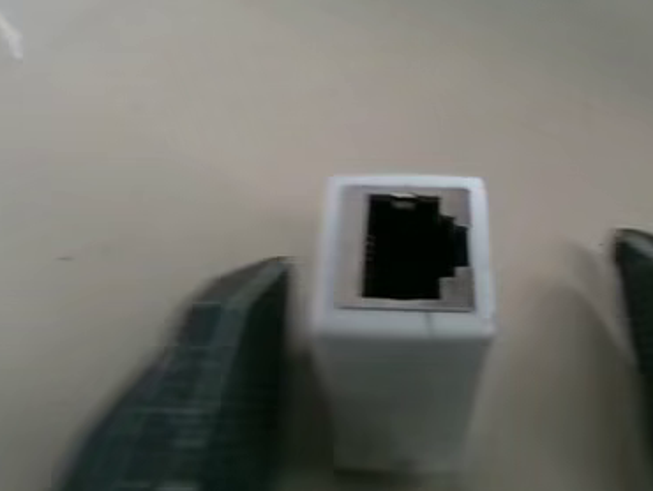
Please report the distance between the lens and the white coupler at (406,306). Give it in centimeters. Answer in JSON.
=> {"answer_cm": 7.3}
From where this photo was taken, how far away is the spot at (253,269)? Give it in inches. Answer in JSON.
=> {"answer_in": 3.9}
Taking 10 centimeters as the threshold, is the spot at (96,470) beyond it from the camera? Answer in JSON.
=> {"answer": false}
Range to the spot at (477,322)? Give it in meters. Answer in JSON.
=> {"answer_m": 0.071}
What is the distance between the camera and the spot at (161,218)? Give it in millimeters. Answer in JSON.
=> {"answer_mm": 120}
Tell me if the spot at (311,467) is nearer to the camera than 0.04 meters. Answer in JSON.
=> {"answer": false}
